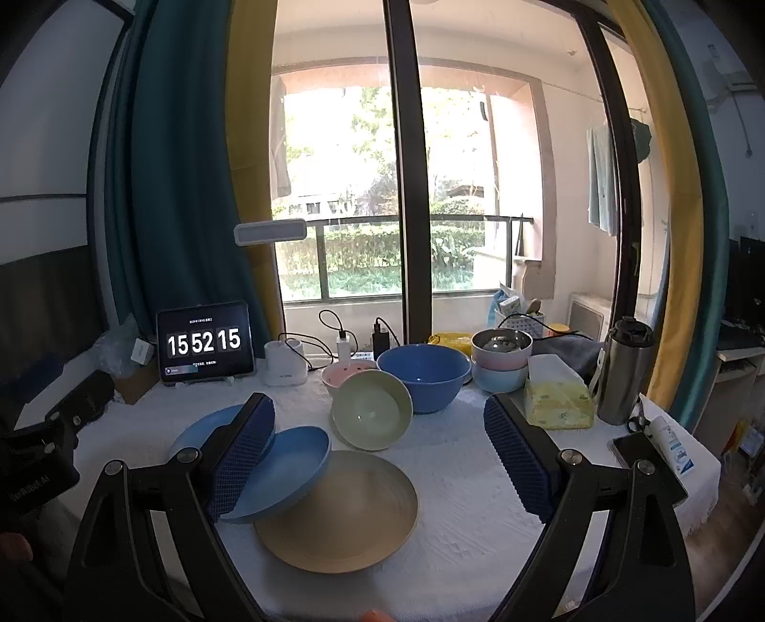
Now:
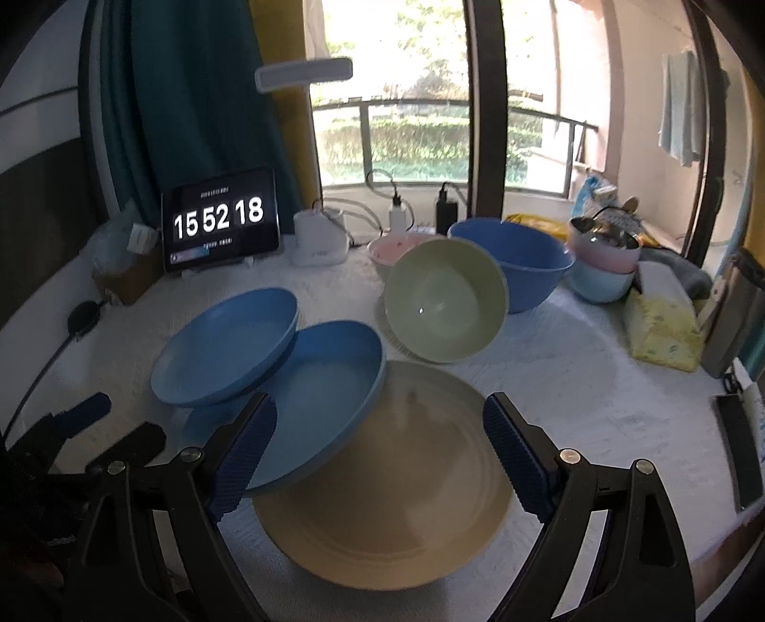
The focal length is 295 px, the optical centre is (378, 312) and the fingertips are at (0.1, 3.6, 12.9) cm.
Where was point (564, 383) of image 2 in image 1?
[465, 455]
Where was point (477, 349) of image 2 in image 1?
[394, 440]
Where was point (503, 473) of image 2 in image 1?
[411, 508]
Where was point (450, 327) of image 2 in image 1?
[379, 427]
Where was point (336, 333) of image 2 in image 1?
[300, 434]
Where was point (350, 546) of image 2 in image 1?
[315, 553]
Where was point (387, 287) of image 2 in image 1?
[334, 402]
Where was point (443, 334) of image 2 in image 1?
[375, 431]
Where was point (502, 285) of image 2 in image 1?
[409, 399]
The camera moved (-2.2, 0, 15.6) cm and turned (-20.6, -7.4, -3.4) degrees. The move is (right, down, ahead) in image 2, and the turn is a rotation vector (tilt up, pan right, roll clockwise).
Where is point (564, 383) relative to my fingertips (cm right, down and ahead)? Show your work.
In image 1: (465, 455)
Lens distortion: too large to triangulate
Depth ≈ 24.7 cm
Right of the camera ≈ 18.7 cm
Down from the camera ≈ 7.2 cm
Offset = (right, down, depth) − fingertips = (18.7, 7.2, 24.7) − (0.1, 3.6, 12.9) = (18.6, 3.6, 11.8) cm
Is that point where the fingertips would close? no
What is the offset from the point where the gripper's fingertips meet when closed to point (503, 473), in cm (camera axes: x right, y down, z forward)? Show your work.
In image 1: (411, 508)
Lens distortion: too large to triangulate
Depth ≈ 17.4 cm
Right of the camera ≈ 8.9 cm
Down from the camera ≈ 11.5 cm
Offset = (right, down, depth) − fingertips = (8.9, 11.5, 17.4) − (0.1, 3.6, 12.9) = (8.8, 7.9, 4.5) cm
Is that point where the fingertips would close? no
